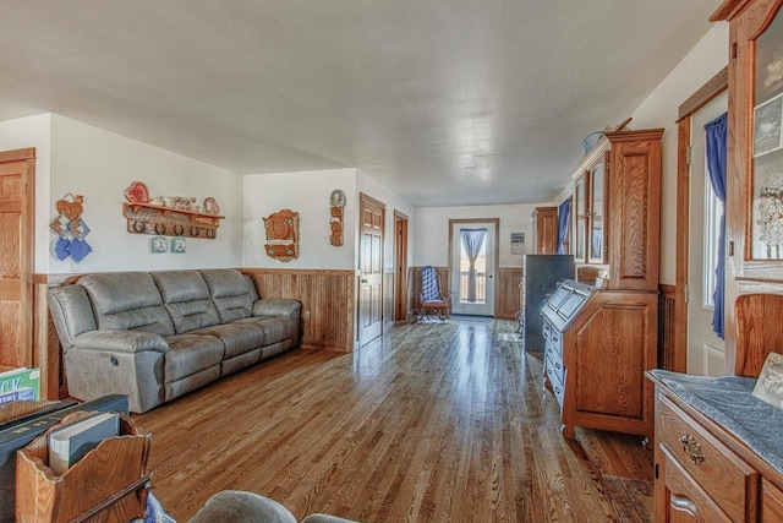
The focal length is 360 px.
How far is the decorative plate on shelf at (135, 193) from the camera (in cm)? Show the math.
Edges: (124, 192), (149, 192)
True span ≈ 26.7 cm
Apparent span = 149 - 124 = 25 px
Distance from the camera = focal length * true span / apparent span = 360 * 26.7 / 25 = 384.5 cm
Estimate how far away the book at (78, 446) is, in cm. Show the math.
Edges: (48, 462), (119, 413)
True span ≈ 14.2 cm
Apparent span = sqrt((119 - 48)^2 + (462 - 413)^2) = 86 px
Distance from the camera = focal length * true span / apparent span = 360 * 14.2 / 86 = 59.4 cm
